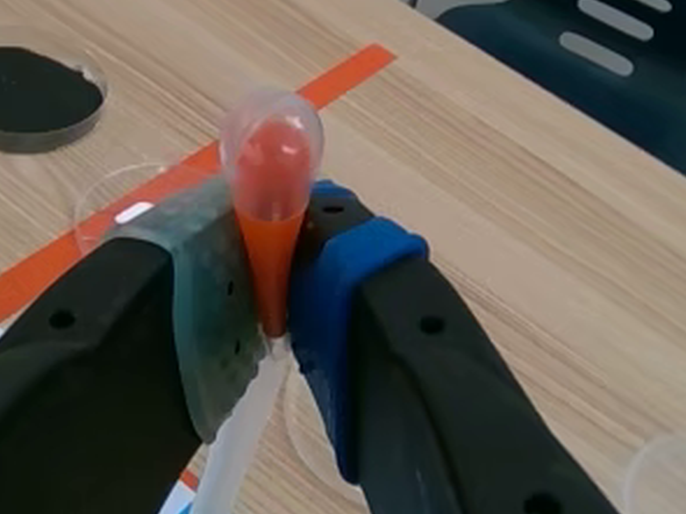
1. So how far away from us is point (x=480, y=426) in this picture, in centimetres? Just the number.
7.4
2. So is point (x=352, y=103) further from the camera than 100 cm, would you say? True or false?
false
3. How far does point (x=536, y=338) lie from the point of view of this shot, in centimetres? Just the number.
46.2
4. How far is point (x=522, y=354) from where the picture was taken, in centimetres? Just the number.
45.1
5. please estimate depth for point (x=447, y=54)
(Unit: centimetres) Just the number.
61.4
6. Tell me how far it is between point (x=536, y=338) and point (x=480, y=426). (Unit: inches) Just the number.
15.7
